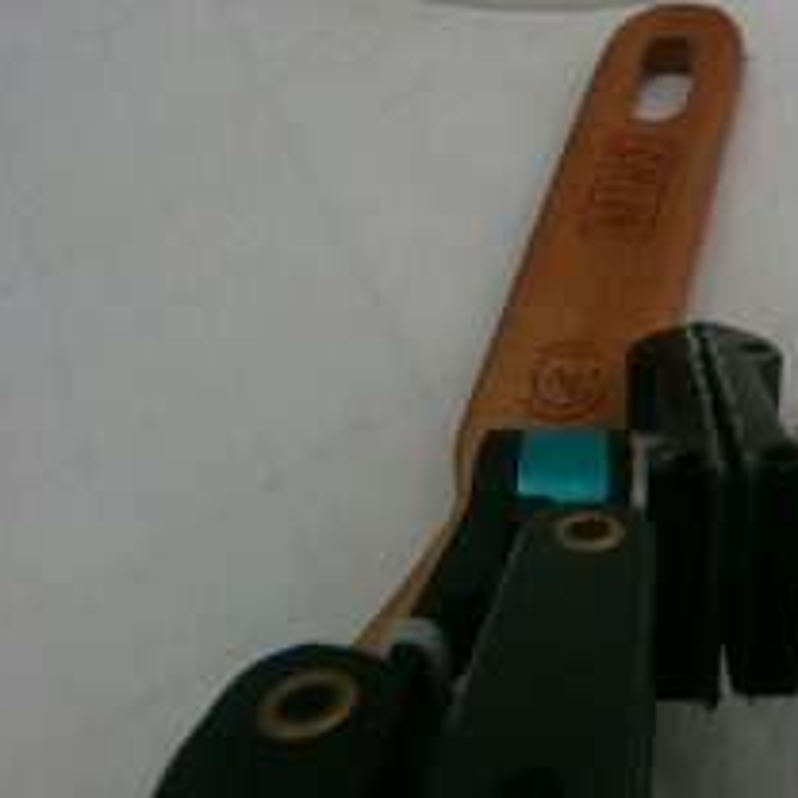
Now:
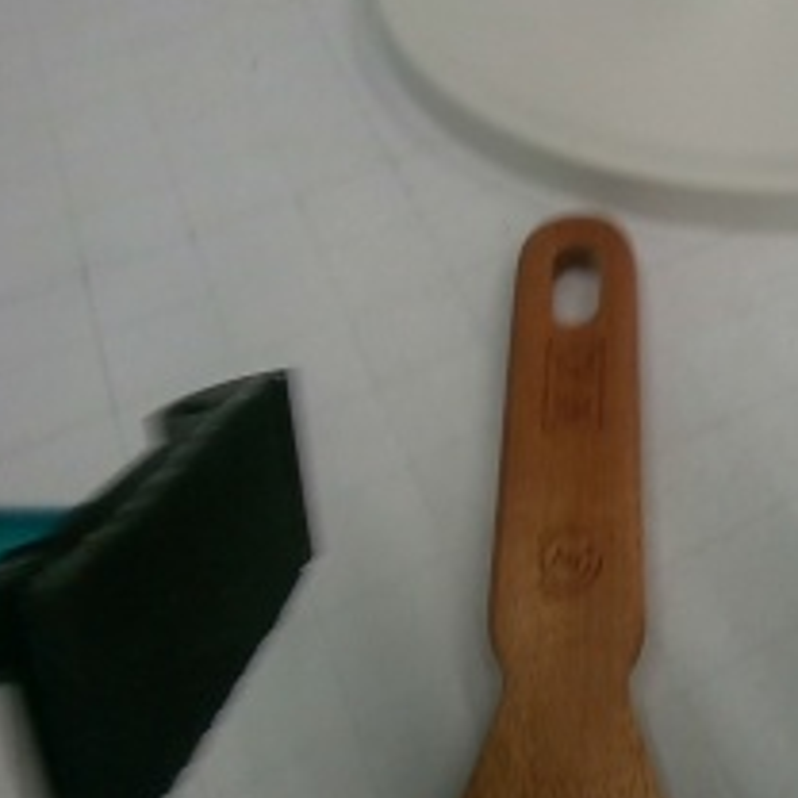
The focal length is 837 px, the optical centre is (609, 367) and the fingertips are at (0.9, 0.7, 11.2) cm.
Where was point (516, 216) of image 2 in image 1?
[338, 22]
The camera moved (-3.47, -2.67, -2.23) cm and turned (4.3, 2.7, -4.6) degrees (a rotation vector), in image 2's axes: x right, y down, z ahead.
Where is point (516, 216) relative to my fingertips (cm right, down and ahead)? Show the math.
Match in image 1: (338, 22)
Lens distortion: small
Corrected for the turn = (338, 22) rotated by (-4.3, -2.7, 4.6) degrees = (328, 67)
Parallax in x = 328 - 516 = -188 px
Pixels from centre = 328 - 609 = -281 px
Depth = (focal length * move right - pixels from centre * move ahead) / parallax = (837 * (-3.47) - (-281) * (-2.23)) / (-188) = (-2904.39 - 626.63) / (-188) = -3531.02 / (-188) = 18.8 cm
Right of the camera = (x - centre x) * depth / focal length = (516 - 609) * 18.8 / 837 = -2.1 cm
Down from the camera = (y - centre y) * depth / focal length = (216 - 367) * 18.8 / 837 = -3.4 cm
Offset = (right, down, depth) - fingertips = (-2.1, -3.4, 18.8) - (0.9, 0.7, 11.2) = (-3.0, -4.1, 7.6) cm
Between the fingers? no
